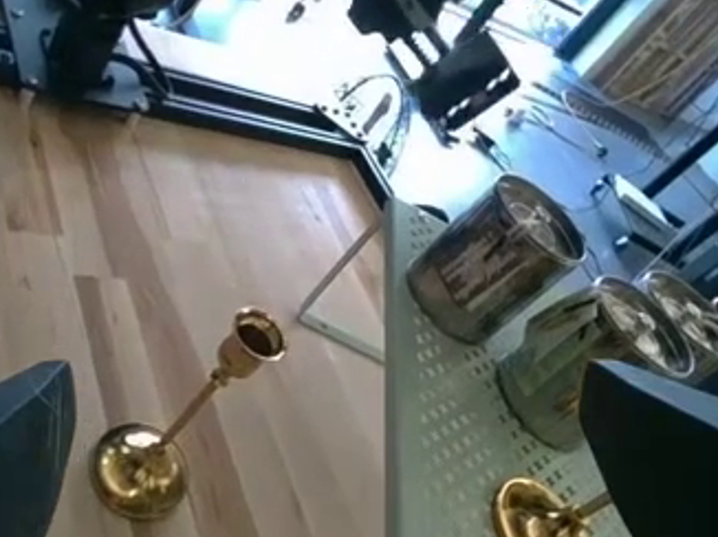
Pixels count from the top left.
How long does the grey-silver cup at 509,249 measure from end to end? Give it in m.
0.114m.
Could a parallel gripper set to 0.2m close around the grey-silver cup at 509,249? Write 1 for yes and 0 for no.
1
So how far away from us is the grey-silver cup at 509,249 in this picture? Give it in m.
Depth: 0.434m.
